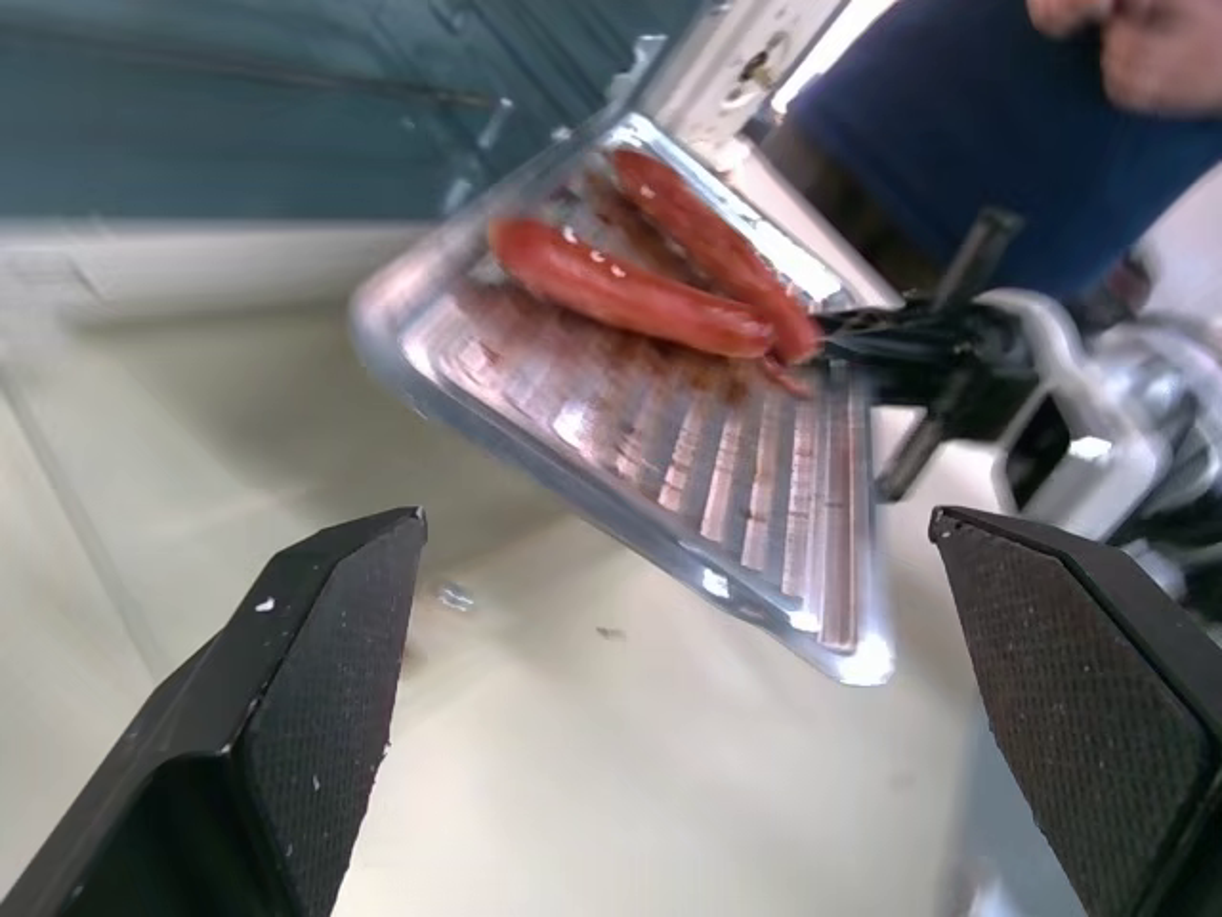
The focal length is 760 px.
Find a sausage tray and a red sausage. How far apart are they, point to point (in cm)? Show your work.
Sausage tray: at (728, 478), depth ≈ 20.6 cm
Red sausage: at (566, 272), depth ≈ 19.8 cm
Offset across the image ≈ 7.0 cm
Depth offset = 20.6 - 19.8 = 0.8 cm
Total distance = √(offset across the image² + depth offset²) = √(7.0² + 0.8²) = 7.0 cm
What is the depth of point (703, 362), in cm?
24.1
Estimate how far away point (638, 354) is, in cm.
22.2
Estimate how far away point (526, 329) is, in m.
0.20
